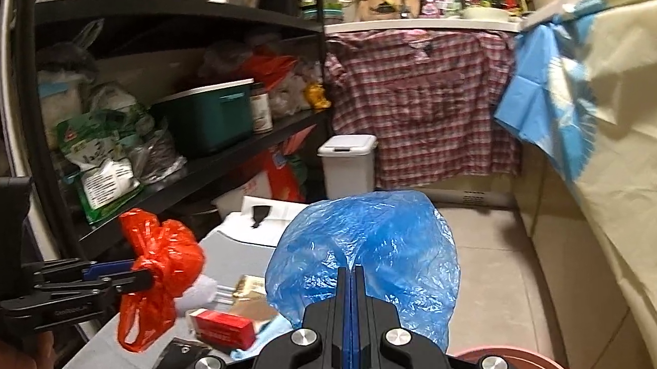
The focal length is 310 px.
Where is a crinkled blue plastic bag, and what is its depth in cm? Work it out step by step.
Location: (395, 234)
Opposite edges: (277, 247), (459, 275)
Size in pixels = sqrt((459 - 277)**2 + (275 - 247)**2) = 184 px
Actual size ~ 9.7 cm
Depth = focal length * actual size / size in pixels = 310 * 9.7 / 184 = 16.3 cm
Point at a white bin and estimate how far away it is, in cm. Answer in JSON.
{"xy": [348, 157], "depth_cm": 113.0}
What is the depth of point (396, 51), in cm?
111.7
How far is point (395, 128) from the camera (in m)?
1.25
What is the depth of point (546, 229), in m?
0.76
